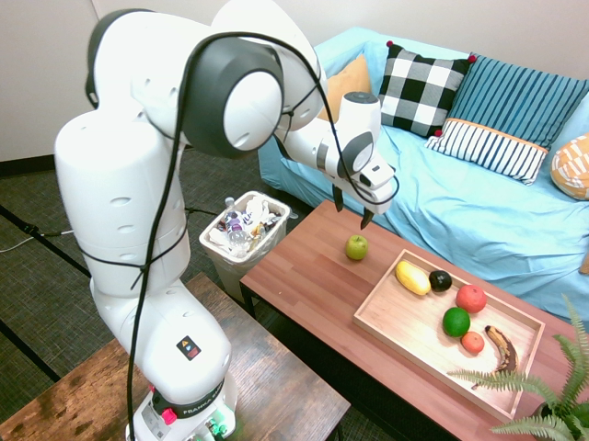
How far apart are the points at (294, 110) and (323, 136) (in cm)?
21.8
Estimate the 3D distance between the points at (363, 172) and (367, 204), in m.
0.095
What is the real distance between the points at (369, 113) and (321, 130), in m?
0.098
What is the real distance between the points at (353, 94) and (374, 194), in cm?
21.6
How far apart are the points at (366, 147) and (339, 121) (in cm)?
7.3
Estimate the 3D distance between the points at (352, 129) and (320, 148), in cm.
7.1
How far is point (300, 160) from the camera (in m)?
0.743
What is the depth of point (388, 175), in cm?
78.8
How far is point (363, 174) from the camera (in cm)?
78.2
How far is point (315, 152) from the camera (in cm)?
70.2
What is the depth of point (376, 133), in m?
0.749
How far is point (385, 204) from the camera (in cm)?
81.9
